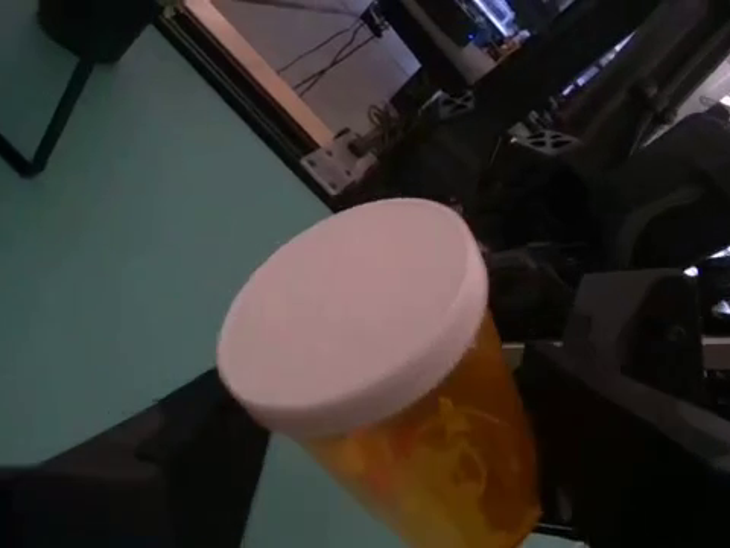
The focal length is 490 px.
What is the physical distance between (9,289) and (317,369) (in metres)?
0.234

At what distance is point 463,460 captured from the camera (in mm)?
81

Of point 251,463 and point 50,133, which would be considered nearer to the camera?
point 251,463

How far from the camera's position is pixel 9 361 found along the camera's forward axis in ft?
0.708

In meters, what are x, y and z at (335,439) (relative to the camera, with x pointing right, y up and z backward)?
(-0.004, -0.024, -0.071)

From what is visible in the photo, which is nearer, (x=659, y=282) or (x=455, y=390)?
(x=455, y=390)

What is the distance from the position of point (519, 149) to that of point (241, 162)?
257 millimetres

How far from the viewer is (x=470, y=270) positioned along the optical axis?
7.4 centimetres

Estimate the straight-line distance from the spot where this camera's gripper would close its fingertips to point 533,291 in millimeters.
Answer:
84

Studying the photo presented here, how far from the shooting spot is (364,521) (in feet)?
0.987

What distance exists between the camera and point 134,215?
0.317m

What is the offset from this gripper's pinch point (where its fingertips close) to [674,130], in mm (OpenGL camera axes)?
(128, 83, -108)

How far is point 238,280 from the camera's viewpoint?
349 mm

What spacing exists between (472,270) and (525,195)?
0.710 feet

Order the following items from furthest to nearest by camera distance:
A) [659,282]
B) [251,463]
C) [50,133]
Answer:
1. [50,133]
2. [659,282]
3. [251,463]

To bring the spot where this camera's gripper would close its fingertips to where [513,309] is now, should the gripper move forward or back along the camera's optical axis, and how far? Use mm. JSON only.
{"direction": "forward", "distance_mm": 66}

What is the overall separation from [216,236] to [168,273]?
0.200 feet

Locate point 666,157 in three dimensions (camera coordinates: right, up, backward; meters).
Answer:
(0.131, 0.051, -0.215)

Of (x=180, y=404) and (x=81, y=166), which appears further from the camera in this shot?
(x=81, y=166)

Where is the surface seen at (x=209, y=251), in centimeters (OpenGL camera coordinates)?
(-11.0, 1.5, -34.6)

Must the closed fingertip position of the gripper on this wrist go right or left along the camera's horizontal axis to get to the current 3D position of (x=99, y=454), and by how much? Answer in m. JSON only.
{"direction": "left", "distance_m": 0.041}

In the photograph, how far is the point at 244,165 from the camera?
0.443 m

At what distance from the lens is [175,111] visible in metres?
0.418

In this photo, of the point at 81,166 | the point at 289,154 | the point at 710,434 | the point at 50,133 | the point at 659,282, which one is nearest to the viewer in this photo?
the point at 710,434

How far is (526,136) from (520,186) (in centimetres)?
4.2

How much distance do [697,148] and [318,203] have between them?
345 mm

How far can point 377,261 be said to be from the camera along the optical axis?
8.2 centimetres
